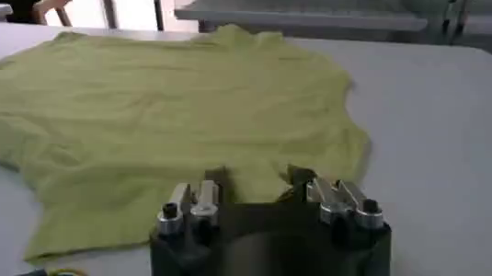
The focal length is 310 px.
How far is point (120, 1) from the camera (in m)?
1.82
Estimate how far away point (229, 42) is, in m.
0.53
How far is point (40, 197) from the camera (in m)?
0.21
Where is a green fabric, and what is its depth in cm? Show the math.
Pixel: (108, 114)
Endpoints: (10, 165), (337, 65)
Apparent size = √((337 - 10)² + (165 - 65)²) = 342 px
Actual size ≈ 38.4 cm
Depth = focal length · actual size / apparent size = 310 · 38.4 / 342 = 34.8 cm
